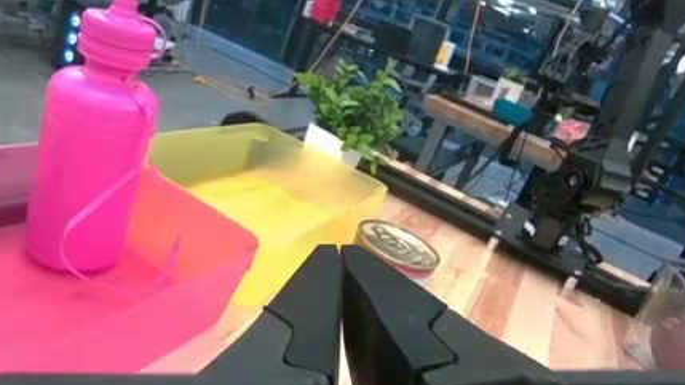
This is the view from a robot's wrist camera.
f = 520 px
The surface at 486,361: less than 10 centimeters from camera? yes
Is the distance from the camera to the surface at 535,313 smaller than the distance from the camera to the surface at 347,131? yes
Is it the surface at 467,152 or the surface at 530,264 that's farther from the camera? the surface at 467,152
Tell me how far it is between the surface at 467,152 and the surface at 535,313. 209.6 centimeters
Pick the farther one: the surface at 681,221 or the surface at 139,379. the surface at 681,221
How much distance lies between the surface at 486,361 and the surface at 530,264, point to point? 72.1 centimeters
